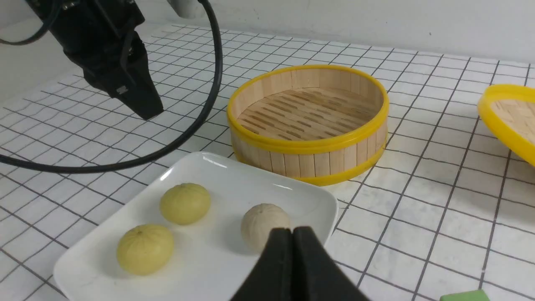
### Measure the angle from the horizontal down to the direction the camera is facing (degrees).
34°.

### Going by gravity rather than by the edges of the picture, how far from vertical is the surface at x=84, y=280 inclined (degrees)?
84°.

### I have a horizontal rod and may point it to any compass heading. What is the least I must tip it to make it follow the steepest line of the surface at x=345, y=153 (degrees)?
86°.

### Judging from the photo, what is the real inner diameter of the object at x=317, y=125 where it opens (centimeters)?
21.1 centimetres.

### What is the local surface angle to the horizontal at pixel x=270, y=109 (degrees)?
13°.

